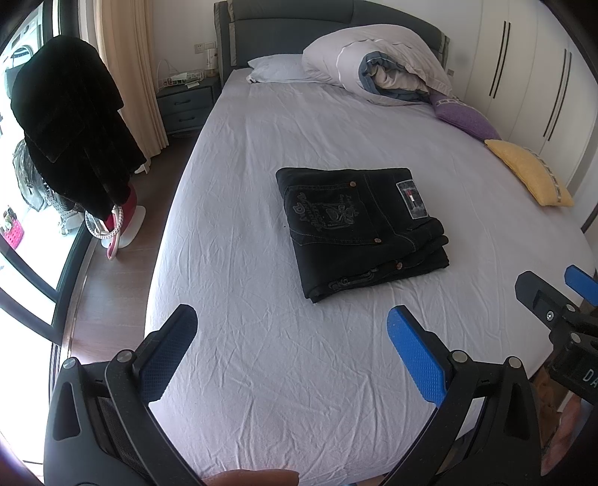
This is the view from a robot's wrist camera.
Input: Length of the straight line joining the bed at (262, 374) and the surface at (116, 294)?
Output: 117.0cm.
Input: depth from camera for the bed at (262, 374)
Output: 22.7cm.
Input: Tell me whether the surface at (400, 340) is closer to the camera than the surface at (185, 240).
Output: Yep.
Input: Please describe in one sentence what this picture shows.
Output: The picture shows a bedroom in which a folded black garment lies on a bed with a light-coloured sheet, with black gripper jaws with blue pads visible in the foreground.
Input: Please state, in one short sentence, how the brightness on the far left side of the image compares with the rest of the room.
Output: The far left side is overexposed by bright light coming through the glass, while the rest of the room is more dimly lit.
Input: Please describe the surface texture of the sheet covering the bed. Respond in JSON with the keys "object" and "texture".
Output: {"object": "bed sheet", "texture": "wrinkled"}
